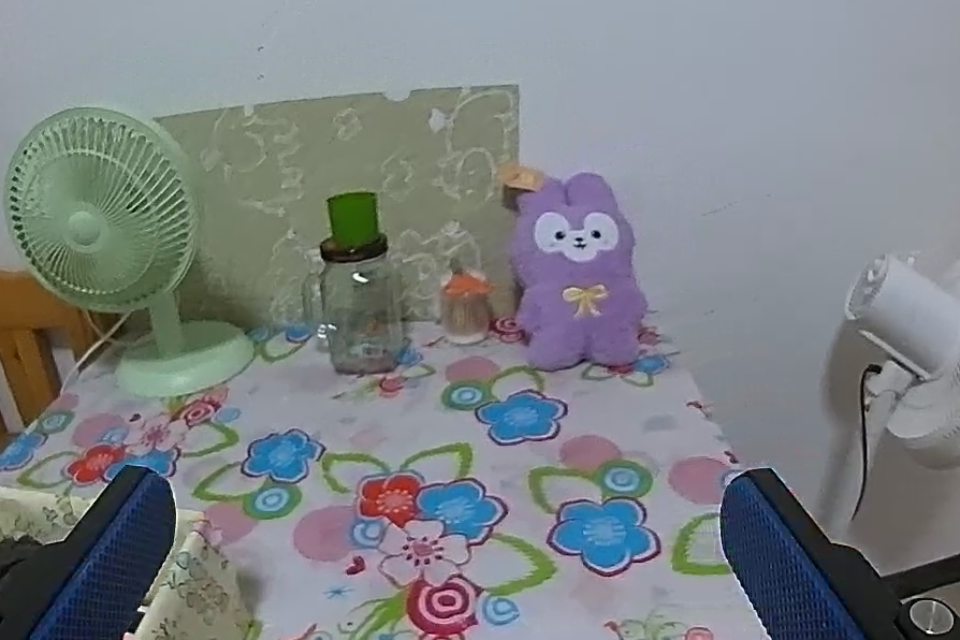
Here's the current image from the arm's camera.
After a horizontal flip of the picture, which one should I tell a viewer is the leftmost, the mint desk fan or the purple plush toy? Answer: the purple plush toy
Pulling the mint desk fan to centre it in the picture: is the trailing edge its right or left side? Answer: left
